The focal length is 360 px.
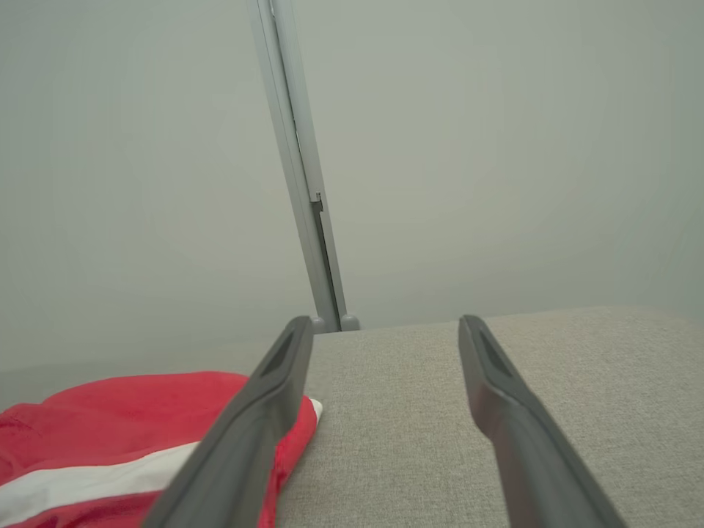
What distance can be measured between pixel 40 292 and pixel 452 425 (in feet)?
3.10

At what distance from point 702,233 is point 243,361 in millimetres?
847

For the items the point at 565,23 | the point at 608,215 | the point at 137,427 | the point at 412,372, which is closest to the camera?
the point at 137,427

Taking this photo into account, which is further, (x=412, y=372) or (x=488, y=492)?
(x=412, y=372)

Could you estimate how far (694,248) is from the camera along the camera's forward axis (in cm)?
64.7

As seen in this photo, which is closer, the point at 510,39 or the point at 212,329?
the point at 510,39

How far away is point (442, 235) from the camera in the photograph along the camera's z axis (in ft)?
2.30

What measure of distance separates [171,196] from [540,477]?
31.10 inches

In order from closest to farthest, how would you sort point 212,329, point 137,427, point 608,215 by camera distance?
1. point 137,427
2. point 608,215
3. point 212,329

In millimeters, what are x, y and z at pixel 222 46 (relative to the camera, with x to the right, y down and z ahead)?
(-214, -361, 644)

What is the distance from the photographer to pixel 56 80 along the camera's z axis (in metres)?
0.68

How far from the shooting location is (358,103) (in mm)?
647

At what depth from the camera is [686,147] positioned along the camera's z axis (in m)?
0.60

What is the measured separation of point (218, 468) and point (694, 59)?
33.63 inches

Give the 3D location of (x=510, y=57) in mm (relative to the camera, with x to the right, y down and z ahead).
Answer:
(261, -339, 597)

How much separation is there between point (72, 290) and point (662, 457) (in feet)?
3.31

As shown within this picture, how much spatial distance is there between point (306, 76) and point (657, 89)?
23.34 inches

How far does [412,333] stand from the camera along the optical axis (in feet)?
1.40

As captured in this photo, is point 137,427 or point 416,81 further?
point 416,81

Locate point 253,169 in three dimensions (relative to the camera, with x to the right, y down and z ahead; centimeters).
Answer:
(-18.1, -17.3, 70.2)

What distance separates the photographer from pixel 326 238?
73.3 centimetres

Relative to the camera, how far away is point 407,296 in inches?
29.50

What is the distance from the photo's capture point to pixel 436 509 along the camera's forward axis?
0.651 ft
